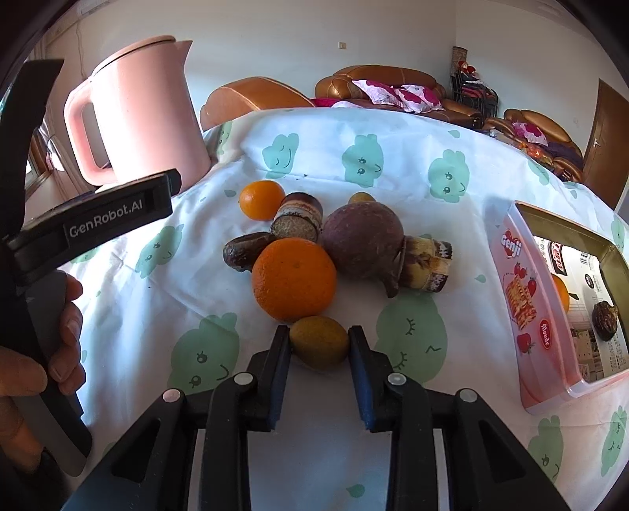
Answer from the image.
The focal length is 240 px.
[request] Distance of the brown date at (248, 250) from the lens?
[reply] 14 cm
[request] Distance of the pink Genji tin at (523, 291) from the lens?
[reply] 12 cm
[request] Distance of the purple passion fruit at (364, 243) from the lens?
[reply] 13 cm
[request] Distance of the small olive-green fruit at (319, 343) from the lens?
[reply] 11 cm
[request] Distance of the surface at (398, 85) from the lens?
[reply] 204 cm
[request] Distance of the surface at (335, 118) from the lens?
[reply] 24 cm
